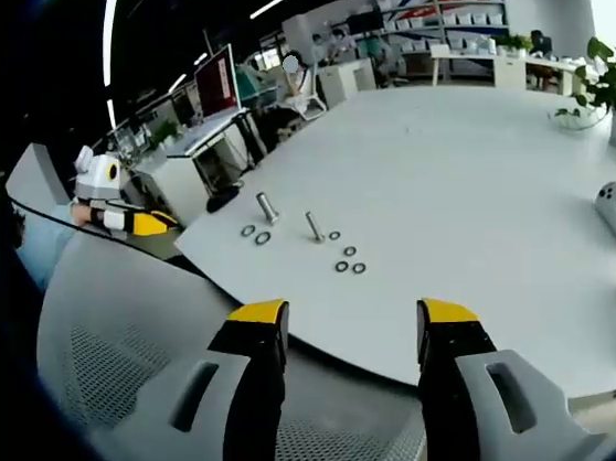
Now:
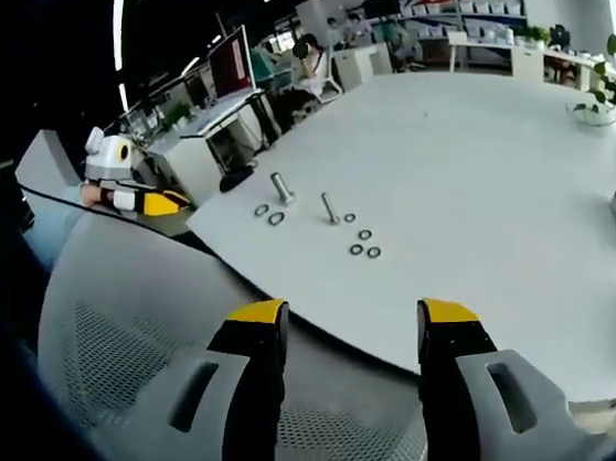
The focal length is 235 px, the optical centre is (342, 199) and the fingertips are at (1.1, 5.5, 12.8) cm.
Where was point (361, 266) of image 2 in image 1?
[347, 282]
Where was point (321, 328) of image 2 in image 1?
[312, 345]
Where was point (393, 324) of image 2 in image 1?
[382, 336]
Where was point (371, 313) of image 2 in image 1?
[360, 328]
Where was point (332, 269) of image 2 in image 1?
[320, 287]
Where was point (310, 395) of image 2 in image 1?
[305, 409]
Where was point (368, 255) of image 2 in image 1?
[354, 271]
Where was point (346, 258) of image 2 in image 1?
[332, 275]
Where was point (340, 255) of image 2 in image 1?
[326, 272]
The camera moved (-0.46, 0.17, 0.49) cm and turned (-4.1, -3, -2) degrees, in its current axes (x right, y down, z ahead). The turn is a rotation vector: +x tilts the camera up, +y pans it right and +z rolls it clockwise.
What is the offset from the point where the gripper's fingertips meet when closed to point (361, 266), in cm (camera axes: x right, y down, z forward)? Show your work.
In image 1: (347, 282)
Lens distortion: small
Corrected for the turn = (347, 282) rotated by (4.1, 3, 2) degrees = (357, 264)
Shift in x = 357 - 361 = -4 px, too small to triangulate
Depth ~ 30.5 cm
Right of the camera ~ 2.6 cm
Down from the camera ~ 8.9 cm
Offset = (right, down, depth) - fingertips = (2.6, 8.9, 30.5) - (1.1, 5.5, 12.8) = (1.5, 3.4, 17.7) cm
Would closing now pinch that exact spot? no
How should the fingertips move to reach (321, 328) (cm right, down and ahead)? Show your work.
In image 1: (312, 345)
Lens distortion: too large to triangulate
Depth ~ 24.9 cm
Right of the camera ~ -2.5 cm
Down from the camera ~ 15.3 cm
Offset = (right, down, depth) - fingertips = (-2.5, 15.3, 24.9) - (1.1, 5.5, 12.8) = (-3.6, 9.8, 12.1) cm
Would closing now pinch that exact spot? no
